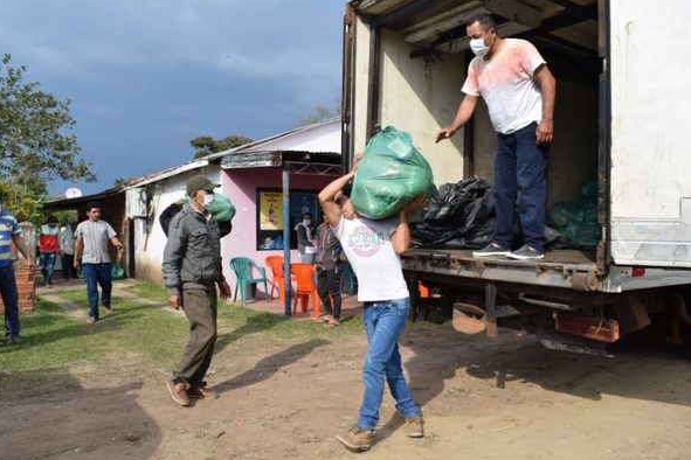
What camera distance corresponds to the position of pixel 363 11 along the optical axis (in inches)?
189

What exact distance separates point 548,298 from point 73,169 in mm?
20524

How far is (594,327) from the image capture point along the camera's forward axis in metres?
3.63

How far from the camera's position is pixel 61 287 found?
1327 centimetres

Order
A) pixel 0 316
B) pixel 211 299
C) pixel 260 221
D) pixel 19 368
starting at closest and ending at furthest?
pixel 211 299
pixel 19 368
pixel 0 316
pixel 260 221

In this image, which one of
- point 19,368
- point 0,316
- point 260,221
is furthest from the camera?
point 260,221

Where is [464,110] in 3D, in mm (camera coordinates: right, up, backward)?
(912, 916, -4462)

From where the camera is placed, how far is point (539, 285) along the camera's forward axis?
3620 millimetres

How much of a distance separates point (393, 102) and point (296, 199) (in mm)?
5898

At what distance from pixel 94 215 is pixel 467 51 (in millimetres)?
5624

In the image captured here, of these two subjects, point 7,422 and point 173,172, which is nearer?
point 7,422

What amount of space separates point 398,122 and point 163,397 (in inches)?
121

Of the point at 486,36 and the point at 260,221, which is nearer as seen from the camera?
the point at 486,36

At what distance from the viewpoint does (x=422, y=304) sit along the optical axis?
15.5 feet

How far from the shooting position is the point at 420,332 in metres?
7.35

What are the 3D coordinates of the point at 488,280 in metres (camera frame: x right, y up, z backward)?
(0.97, -0.34, -3.95)

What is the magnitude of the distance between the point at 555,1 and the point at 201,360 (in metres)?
4.25

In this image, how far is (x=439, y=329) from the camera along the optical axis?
745cm

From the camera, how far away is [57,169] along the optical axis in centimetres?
2066

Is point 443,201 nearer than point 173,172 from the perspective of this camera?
Yes

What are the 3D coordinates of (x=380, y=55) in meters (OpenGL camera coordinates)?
(0.30, 1.51, -5.04)

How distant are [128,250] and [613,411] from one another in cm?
1422

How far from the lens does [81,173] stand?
2110 cm
